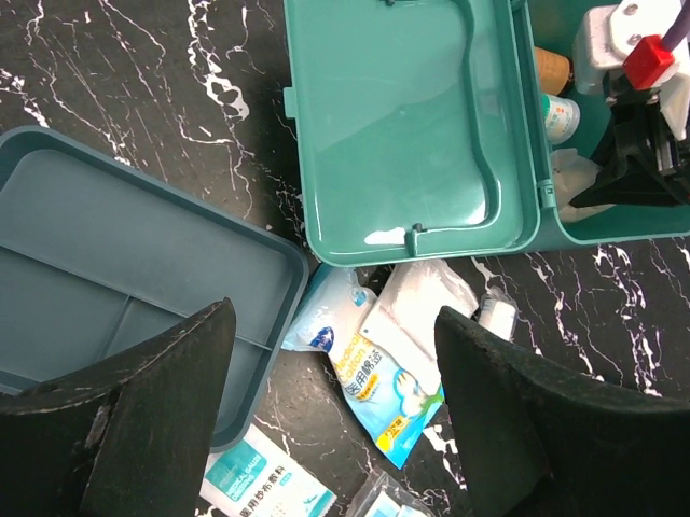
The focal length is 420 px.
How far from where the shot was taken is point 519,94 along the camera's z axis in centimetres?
28.8

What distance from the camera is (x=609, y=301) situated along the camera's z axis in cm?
46.4

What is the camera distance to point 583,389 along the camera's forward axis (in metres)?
0.076

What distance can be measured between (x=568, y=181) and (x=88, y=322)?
1.198ft

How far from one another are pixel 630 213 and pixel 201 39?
39.5 cm

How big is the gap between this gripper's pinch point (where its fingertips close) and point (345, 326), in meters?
0.176

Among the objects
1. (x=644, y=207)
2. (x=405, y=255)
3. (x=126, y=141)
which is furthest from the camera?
(x=644, y=207)

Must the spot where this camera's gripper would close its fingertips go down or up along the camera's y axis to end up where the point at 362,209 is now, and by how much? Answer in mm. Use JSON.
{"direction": "up", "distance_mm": 54}

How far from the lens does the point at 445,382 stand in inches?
5.23

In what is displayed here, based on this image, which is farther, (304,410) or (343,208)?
(304,410)

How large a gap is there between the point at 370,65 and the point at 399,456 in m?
0.301

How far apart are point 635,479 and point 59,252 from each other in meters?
0.324

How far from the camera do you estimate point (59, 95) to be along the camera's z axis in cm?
29.4

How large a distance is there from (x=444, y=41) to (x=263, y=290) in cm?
22.8

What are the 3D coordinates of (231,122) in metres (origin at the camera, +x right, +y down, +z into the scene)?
(-0.084, -0.111, 0.335)

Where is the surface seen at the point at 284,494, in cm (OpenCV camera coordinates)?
(-4.0, 17.6, 31.6)

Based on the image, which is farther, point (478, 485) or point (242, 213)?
point (242, 213)

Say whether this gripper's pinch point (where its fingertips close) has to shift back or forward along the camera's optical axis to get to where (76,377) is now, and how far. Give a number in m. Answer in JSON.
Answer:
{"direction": "back", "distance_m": 0.066}

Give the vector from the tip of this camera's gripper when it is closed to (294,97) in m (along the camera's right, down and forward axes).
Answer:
(-0.025, -0.122, 0.116)

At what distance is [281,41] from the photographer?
35.8cm

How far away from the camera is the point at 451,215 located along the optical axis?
294mm

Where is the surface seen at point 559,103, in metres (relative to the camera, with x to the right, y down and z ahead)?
(0.212, -0.151, 0.400)

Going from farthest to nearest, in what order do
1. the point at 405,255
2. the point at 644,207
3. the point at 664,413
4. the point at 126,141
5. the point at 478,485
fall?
the point at 644,207, the point at 126,141, the point at 405,255, the point at 478,485, the point at 664,413

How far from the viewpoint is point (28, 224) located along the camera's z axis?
10.96 inches

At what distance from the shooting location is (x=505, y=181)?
29.2 cm

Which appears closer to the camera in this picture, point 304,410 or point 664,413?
point 664,413
